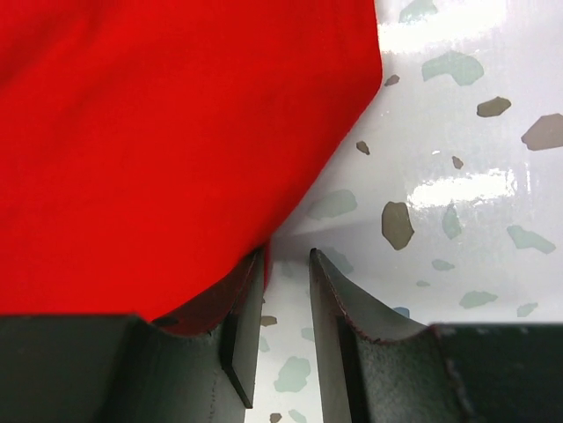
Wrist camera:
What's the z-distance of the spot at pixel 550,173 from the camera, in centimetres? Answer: Approximately 12.1 cm.
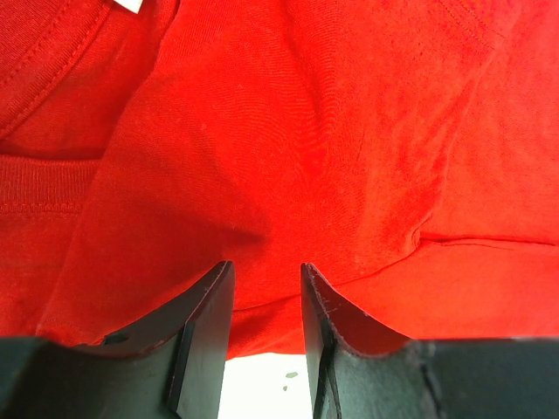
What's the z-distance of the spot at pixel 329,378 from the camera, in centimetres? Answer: Approximately 6.6 cm.
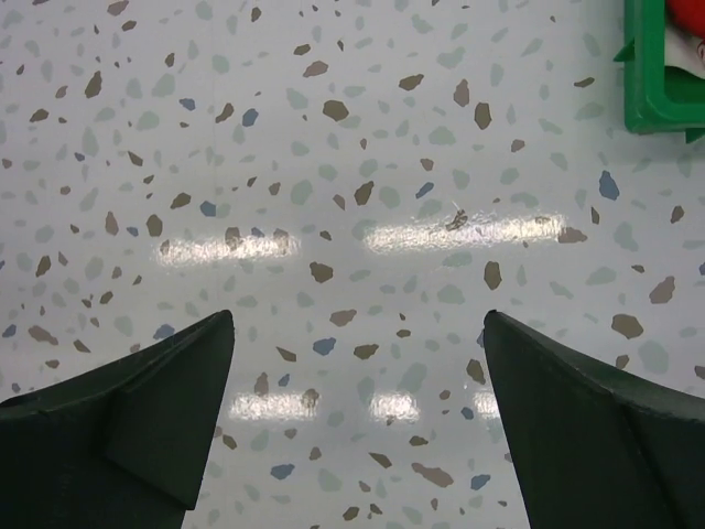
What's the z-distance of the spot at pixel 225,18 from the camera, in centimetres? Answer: Approximately 35.7 cm.
